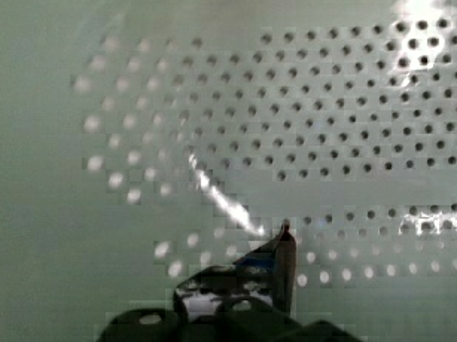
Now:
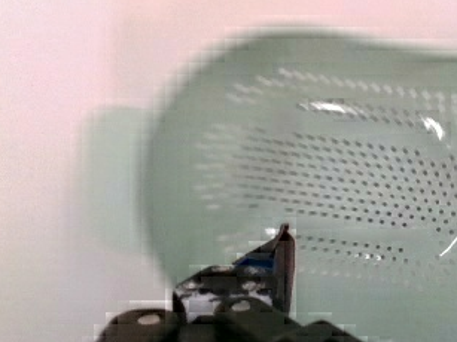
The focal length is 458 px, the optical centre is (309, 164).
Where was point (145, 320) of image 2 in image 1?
on the gripper
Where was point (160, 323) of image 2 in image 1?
on the gripper
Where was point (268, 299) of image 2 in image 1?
on the gripper
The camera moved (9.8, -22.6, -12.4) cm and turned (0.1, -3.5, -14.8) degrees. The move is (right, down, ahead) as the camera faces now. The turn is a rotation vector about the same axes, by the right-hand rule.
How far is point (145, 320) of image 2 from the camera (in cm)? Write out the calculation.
Same point in image 1: it moves with the camera, so can't triangulate
Depth by eye ≈ 9.7 cm
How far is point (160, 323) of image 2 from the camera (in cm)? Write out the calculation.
Same point in image 1: it moves with the camera, so can't triangulate
Depth by eye ≈ 9.6 cm
